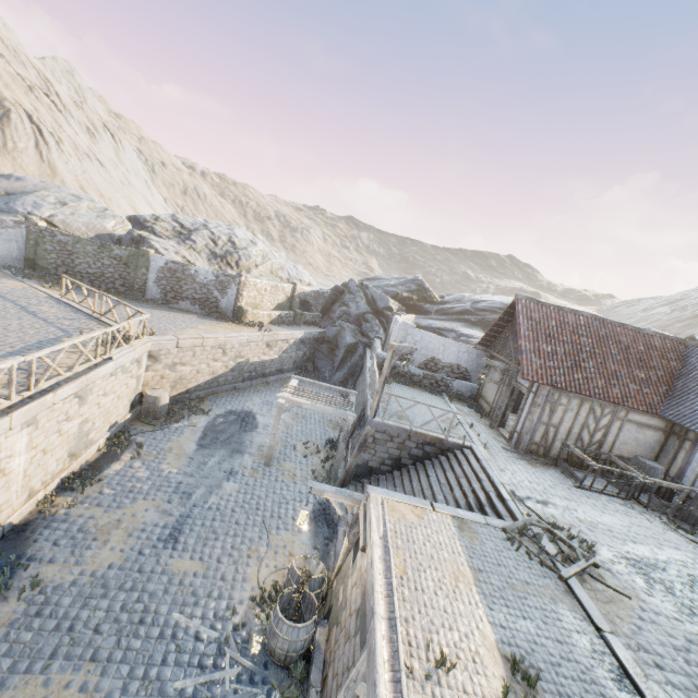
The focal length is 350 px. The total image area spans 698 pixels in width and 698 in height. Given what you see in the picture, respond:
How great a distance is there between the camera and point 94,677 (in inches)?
255

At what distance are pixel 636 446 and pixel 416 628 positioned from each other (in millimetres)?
12995

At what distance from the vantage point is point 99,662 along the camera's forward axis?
6.70m

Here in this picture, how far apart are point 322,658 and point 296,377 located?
10.5 meters

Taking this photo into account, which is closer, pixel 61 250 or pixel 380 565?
pixel 380 565

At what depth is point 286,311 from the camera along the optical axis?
27.5 meters

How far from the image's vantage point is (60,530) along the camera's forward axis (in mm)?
9133

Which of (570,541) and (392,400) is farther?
(392,400)

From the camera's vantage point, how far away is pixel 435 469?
41.7 feet

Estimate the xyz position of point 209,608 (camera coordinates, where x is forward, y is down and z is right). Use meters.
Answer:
(8.22, 6.10, -3.27)

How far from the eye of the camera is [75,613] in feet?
24.3

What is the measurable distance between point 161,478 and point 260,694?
24.0 feet

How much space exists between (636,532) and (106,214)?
34.2 m

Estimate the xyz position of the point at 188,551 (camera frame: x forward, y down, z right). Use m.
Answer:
(9.53, 5.53, -4.39)

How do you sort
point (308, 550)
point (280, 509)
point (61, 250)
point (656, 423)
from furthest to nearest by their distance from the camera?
point (61, 250) > point (656, 423) > point (280, 509) > point (308, 550)

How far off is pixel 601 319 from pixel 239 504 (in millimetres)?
16657

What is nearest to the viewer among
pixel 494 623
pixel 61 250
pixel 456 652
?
pixel 456 652

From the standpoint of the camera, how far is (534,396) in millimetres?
13609

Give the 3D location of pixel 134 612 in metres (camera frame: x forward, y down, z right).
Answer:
(7.71, 5.82, -4.73)

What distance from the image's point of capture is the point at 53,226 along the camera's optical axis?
74.2ft

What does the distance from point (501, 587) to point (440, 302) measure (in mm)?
32147

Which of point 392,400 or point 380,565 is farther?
point 392,400

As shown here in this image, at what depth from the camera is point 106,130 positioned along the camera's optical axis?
73062 millimetres
